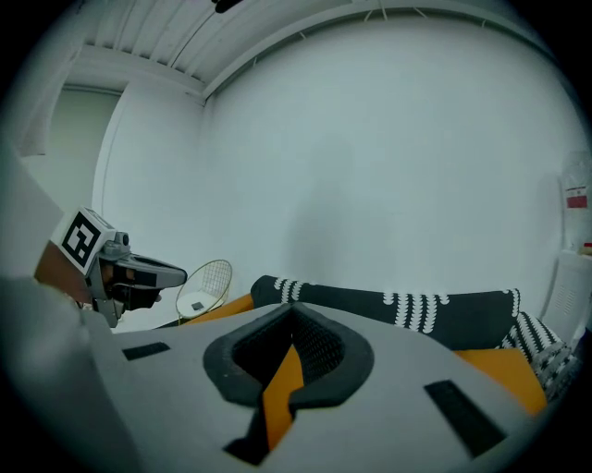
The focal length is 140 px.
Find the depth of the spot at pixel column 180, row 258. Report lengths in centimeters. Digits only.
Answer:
114
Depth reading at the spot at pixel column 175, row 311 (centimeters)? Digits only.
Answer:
99
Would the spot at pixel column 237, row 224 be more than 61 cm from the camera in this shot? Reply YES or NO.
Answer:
YES
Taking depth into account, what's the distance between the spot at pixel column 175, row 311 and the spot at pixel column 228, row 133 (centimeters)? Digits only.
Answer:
176
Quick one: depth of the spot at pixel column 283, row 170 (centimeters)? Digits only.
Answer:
80
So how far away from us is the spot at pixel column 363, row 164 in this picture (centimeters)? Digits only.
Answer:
58
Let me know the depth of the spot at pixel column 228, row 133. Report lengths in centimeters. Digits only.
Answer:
107
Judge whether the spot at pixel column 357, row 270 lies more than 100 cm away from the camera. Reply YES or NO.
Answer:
NO
